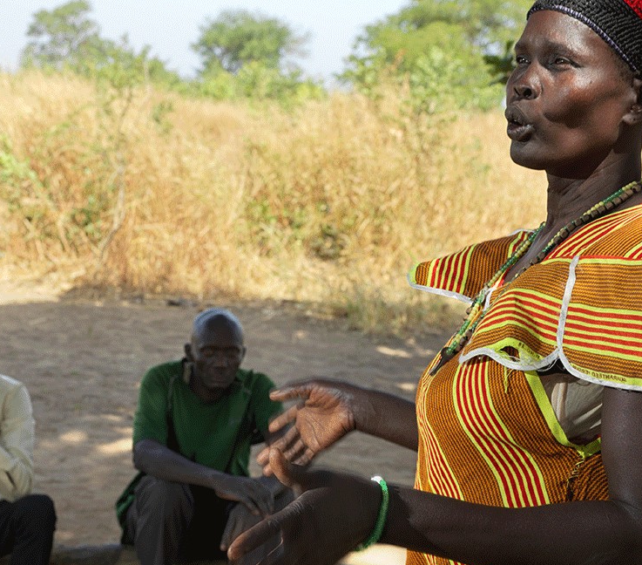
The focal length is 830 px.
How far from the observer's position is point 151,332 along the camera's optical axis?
7920 millimetres

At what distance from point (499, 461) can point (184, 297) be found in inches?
332

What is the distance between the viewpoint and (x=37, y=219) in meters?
9.89

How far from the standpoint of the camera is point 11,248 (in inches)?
396

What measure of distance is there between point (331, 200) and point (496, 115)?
621cm

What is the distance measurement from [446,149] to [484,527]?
379 inches

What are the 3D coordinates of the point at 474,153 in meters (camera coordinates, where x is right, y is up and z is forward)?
(2.11, 1.78, 11.36)

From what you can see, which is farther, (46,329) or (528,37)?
(46,329)

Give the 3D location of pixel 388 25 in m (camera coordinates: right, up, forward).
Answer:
(2.47, 9.31, 30.10)

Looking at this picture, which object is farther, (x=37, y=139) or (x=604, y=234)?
(x=37, y=139)

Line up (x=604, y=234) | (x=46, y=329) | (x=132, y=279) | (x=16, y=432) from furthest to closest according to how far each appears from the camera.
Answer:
(x=132, y=279), (x=46, y=329), (x=16, y=432), (x=604, y=234)

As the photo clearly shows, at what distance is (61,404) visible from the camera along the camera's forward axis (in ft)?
19.5

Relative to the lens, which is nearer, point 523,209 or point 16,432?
point 16,432

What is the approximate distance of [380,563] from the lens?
3684 millimetres

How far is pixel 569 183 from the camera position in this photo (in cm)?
121

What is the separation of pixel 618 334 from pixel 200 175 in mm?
9306

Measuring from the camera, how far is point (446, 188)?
10.1 metres

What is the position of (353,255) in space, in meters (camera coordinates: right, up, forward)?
(0.39, 0.32, 10.03)

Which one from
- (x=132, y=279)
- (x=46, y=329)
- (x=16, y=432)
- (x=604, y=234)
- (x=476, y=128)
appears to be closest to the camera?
(x=604, y=234)

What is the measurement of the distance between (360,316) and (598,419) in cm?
743

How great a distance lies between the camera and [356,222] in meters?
10.3

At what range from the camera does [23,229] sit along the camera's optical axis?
33.0 ft

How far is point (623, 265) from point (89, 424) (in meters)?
5.07
